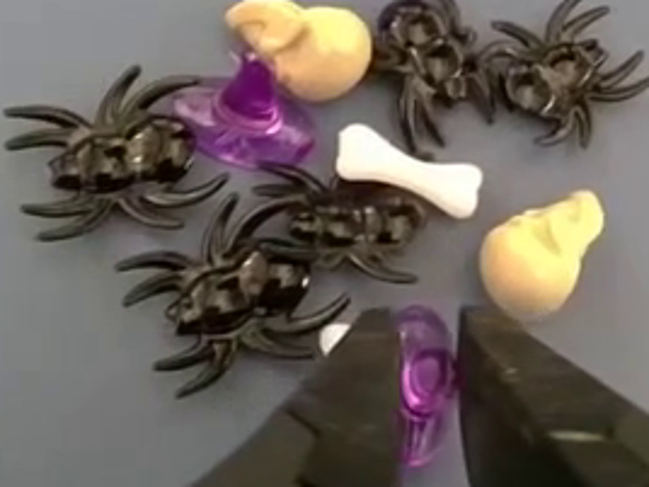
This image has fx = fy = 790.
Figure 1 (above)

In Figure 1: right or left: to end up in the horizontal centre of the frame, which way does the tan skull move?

Left.

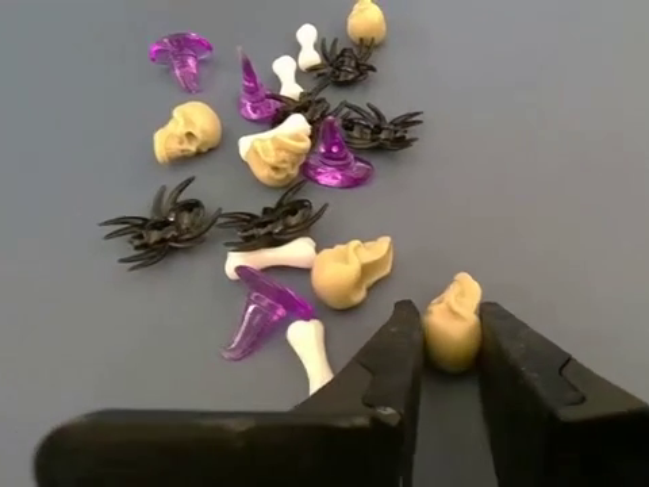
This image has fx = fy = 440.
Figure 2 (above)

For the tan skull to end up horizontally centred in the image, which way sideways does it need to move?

Right.

